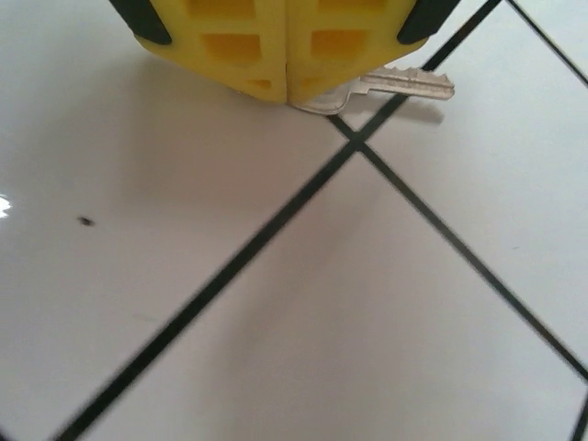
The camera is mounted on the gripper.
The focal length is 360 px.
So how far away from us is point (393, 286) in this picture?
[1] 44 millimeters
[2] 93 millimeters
2
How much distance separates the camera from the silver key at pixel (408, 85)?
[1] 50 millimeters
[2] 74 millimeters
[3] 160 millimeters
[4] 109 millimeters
4
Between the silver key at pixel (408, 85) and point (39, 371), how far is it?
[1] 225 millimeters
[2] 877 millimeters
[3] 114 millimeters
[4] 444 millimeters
3
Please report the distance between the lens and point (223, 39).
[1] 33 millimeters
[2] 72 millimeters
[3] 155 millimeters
2
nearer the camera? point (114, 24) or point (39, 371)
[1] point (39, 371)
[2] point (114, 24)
1
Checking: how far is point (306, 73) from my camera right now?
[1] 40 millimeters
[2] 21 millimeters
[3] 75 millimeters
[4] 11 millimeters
3
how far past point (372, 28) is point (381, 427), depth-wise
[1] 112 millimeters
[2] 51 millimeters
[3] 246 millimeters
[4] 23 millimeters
4
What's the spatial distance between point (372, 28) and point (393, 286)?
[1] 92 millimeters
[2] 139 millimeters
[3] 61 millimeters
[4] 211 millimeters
3
